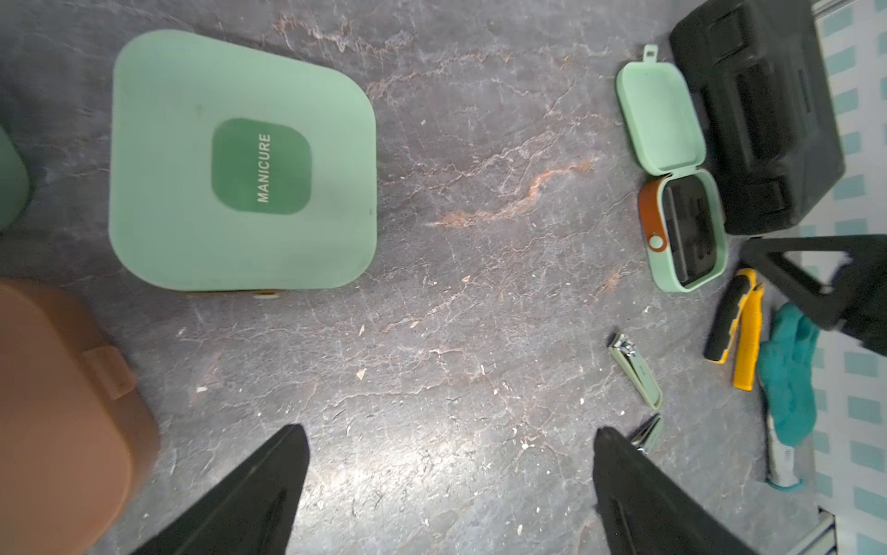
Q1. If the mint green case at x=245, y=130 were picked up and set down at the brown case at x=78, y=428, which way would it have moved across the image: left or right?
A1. left

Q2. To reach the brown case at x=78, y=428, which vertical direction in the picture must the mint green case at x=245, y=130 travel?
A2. down

